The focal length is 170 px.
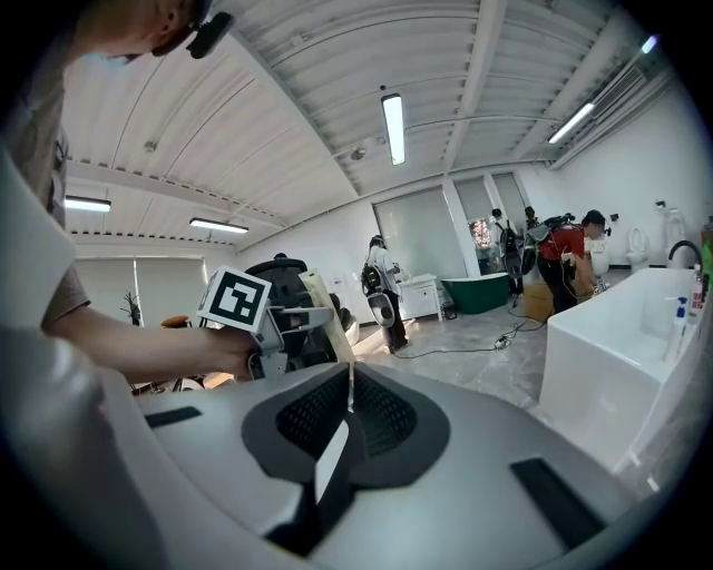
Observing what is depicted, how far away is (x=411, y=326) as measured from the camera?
285.3 cm

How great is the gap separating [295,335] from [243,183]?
2927mm

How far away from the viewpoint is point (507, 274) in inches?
93.21

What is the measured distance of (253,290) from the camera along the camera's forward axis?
0.184 m

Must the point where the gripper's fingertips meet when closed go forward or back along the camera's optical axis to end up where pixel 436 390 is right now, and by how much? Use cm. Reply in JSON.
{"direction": "back", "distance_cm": 4.1}

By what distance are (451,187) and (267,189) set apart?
3578mm

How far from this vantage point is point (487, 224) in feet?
9.702

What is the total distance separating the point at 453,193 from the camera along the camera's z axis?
3.003 metres

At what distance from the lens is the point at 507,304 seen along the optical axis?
2.353 m

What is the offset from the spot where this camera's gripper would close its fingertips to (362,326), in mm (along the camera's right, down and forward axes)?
(133, 919, 3443)

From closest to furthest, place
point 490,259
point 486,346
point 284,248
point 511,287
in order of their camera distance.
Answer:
1. point 486,346
2. point 511,287
3. point 490,259
4. point 284,248

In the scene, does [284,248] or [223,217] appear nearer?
[223,217]

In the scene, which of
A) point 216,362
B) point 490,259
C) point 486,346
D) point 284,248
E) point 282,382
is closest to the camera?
point 282,382

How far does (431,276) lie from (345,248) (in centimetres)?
182.1

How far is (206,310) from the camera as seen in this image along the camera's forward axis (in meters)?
0.146

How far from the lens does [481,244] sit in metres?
3.029

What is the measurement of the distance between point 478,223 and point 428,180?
4.563 ft

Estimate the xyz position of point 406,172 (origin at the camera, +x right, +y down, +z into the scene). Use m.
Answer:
(0.981, -2.189, 2.936)

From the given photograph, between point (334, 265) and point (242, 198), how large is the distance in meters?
2.215

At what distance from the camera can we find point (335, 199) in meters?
3.422

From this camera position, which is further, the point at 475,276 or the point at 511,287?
the point at 475,276

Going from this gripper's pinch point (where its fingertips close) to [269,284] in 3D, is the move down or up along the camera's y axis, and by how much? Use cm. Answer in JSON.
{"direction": "up", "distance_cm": 5.0}

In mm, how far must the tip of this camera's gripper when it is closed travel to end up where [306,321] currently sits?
146

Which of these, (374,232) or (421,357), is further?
(374,232)

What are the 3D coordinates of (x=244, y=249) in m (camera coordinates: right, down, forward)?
(-3.116, -0.885, 4.135)

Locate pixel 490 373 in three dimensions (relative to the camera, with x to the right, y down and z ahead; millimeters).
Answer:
(1138, 781, 1101)

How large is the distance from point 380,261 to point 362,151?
4.544 feet
